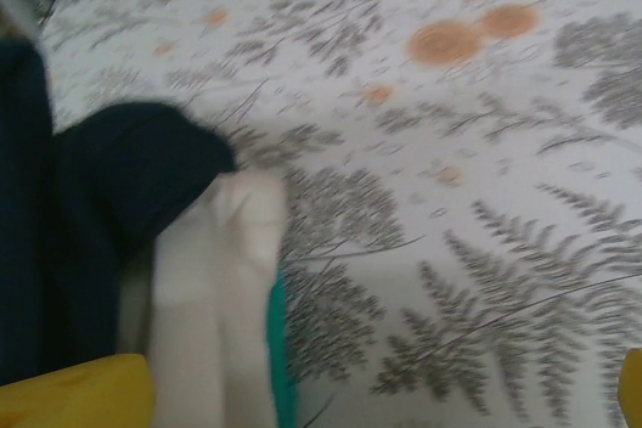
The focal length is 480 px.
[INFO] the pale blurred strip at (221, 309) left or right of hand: left
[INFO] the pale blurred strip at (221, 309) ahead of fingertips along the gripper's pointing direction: 4 centimetres
